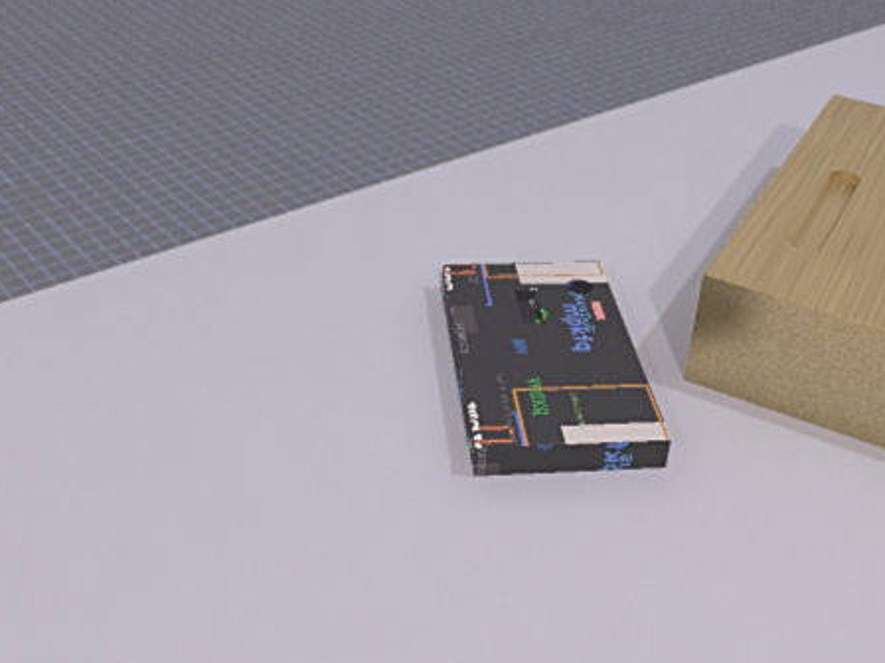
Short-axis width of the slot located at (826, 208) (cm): 1.4
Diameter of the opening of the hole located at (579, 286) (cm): 1.2
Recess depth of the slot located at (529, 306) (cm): 0.5
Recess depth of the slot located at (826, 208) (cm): 0.6
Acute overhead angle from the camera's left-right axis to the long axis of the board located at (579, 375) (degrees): 84
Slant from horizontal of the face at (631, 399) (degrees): 0
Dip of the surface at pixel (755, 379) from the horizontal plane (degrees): 90
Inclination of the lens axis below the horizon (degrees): 35
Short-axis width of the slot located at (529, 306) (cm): 0.9
